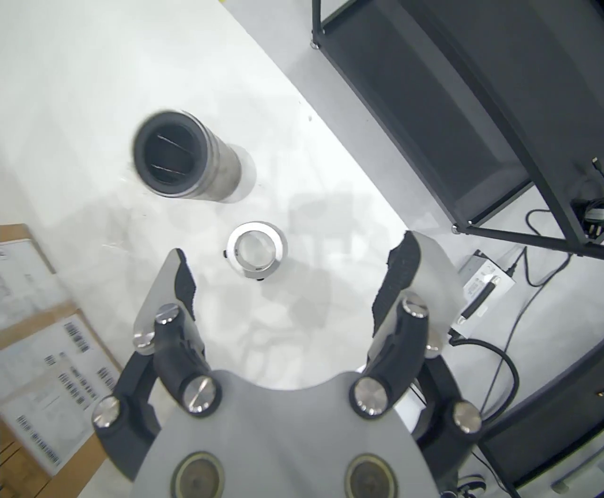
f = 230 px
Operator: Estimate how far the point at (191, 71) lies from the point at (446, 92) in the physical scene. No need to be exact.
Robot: Approx. 743 mm
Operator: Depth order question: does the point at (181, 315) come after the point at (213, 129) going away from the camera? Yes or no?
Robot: No
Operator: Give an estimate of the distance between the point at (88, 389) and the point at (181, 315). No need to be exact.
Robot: Approx. 217 mm
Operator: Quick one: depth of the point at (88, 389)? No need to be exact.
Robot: Approx. 192 mm
